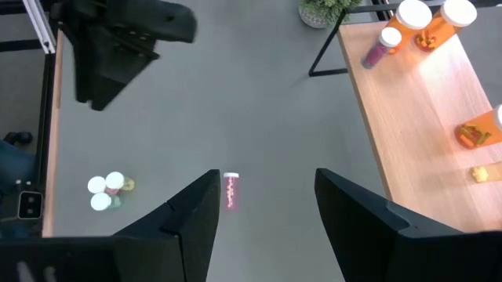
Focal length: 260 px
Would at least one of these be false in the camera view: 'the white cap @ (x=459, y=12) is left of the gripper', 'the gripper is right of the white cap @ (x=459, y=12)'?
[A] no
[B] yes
B

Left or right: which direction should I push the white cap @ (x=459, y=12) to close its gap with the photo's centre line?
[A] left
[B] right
A

